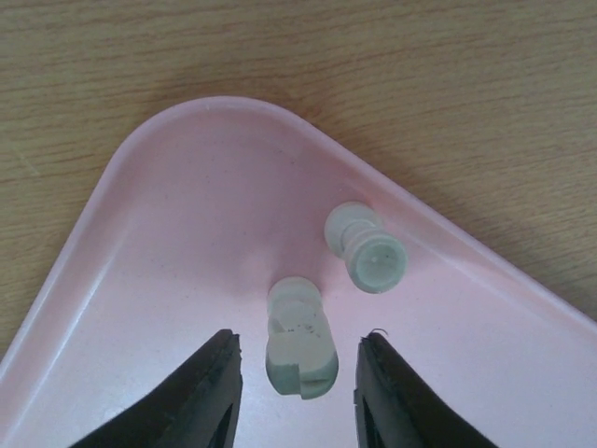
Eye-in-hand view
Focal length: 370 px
pixel (175, 147) z distance from camera - 9.8cm
greater camera distance (pixel (258, 363), pixel (357, 173)) - pixel (258, 363)
direct distance pixel (258, 363)–pixel (390, 370) - 5.8cm
pixel (524, 43) vs pixel (390, 370) farther - pixel (524, 43)
distance camera to pixel (69, 125) - 9.9cm
point-to-point distance pixel (175, 147)–pixel (471, 18) - 8.8cm
pixel (471, 18) distance to camera - 9.9cm
